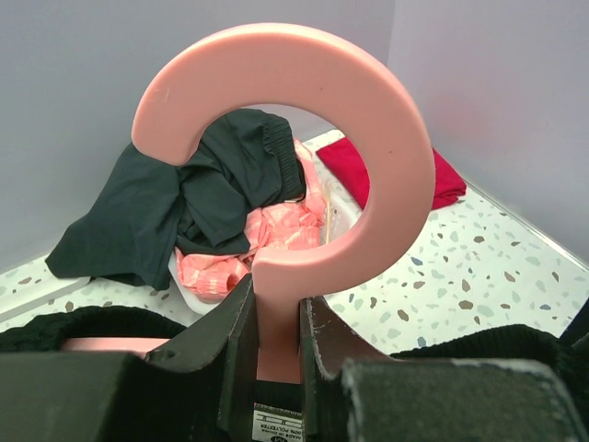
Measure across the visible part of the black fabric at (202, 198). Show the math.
Actual size: about 41.4 cm
Opposite edges: (56, 246), (301, 166)
Size in the image = sqrt((301 - 56)^2 + (246 - 166)^2) = 258 px
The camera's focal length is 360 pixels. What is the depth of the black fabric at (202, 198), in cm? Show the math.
Distance from the camera = focal length * actual size / size in the image = 360 * 41.4 / 258 = 57.8 cm
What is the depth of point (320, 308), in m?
0.102
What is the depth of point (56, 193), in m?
0.607
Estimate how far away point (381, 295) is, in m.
0.557
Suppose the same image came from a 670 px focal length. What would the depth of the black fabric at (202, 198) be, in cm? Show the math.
Distance from the camera = focal length * actual size / size in the image = 670 * 41.4 / 258 = 107.5 cm
